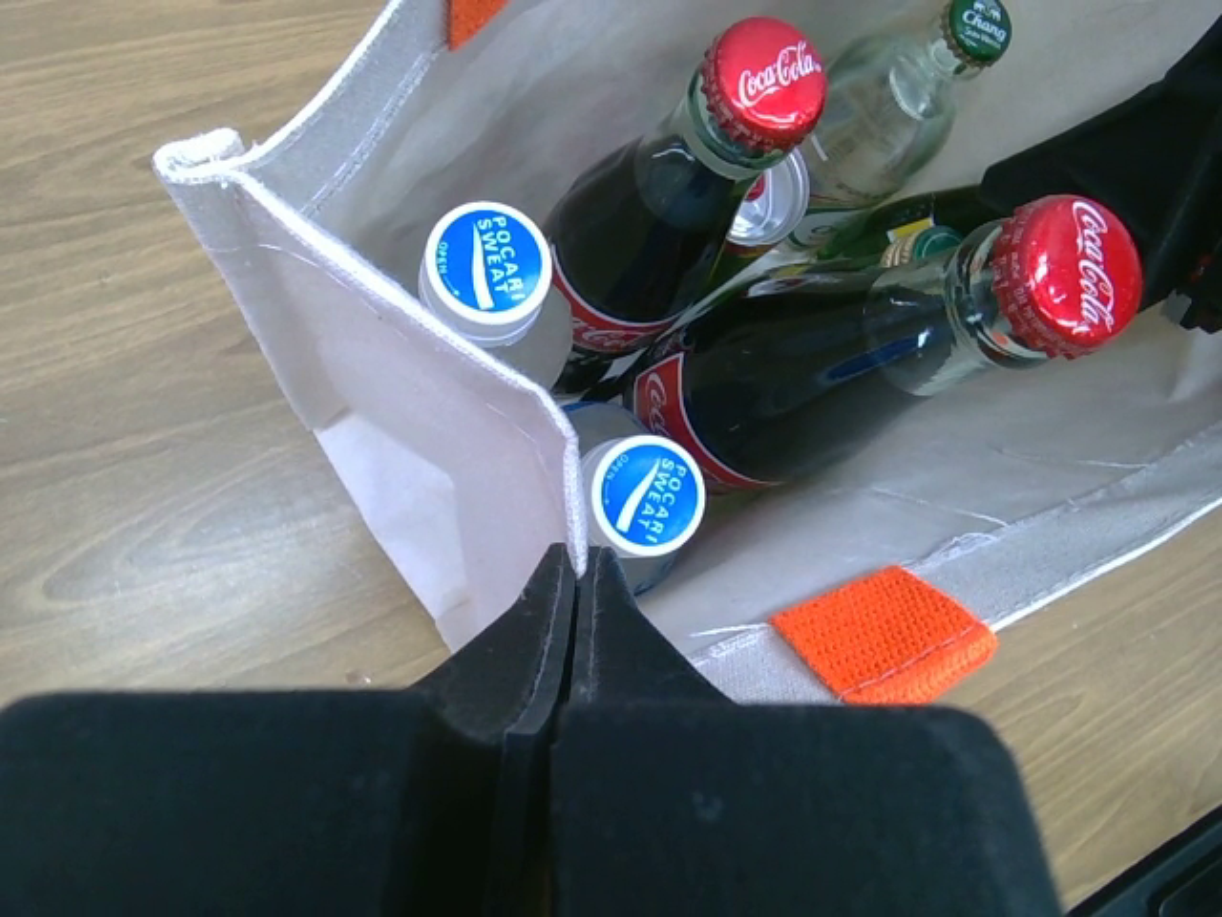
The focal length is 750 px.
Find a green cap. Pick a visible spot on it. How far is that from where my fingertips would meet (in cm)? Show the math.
Where the fingertips would meet: at (583, 562), depth ≈ 14.9 cm
Green cap: at (982, 37), depth ≈ 26.8 cm
Forward = object depth − fingertip depth = 26.8 − 14.9 = 11.9 cm
Right of the fingertips ≈ 13.9 cm
Down from the fingertips ≈ -17.5 cm
Total distance = √(forward² + right² + down²) = √(11.9² + 13.9² + (-17.5)²) = 25.3 cm
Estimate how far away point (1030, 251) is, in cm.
12.4
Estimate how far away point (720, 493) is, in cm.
25.7
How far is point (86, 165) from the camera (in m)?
0.336
